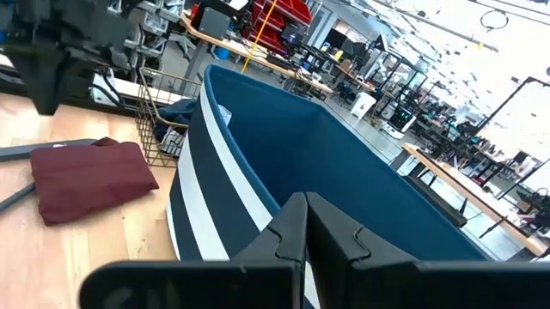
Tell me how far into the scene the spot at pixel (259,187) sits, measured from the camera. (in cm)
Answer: About 21.4 centimeters
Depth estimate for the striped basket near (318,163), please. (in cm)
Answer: About 52.9 centimeters
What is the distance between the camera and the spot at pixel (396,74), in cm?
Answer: About 557.8 centimeters
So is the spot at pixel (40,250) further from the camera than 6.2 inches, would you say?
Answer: Yep
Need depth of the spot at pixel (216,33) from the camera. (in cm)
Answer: About 217.0 centimeters
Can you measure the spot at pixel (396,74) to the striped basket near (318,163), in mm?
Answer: About 5819 millimeters
